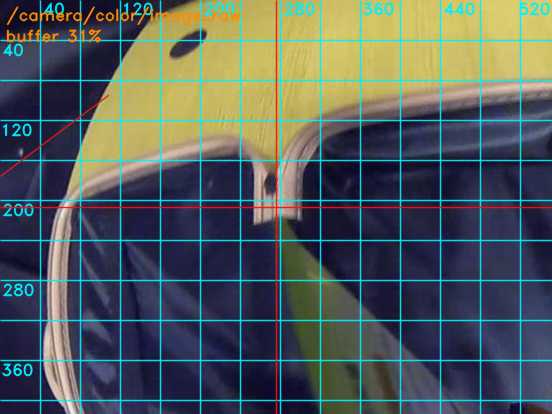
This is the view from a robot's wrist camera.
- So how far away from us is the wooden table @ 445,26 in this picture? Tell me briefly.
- Its depth is about 29.5 cm.
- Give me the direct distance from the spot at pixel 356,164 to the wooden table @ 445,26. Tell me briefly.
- About 19.4 cm apart.
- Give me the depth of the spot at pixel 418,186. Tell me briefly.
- The depth is 23.2 cm.
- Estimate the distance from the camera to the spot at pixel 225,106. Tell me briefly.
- About 37.2 cm.
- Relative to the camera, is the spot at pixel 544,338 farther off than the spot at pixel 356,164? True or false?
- False.
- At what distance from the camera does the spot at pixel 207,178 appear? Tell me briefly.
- The depth is 27.6 cm.
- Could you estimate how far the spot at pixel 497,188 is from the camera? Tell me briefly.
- Estimated at 20.6 cm.
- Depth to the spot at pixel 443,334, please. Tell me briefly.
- Maybe 19.3 cm.
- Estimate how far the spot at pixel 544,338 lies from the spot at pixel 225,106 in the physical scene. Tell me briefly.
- Looks like 35.3 cm.
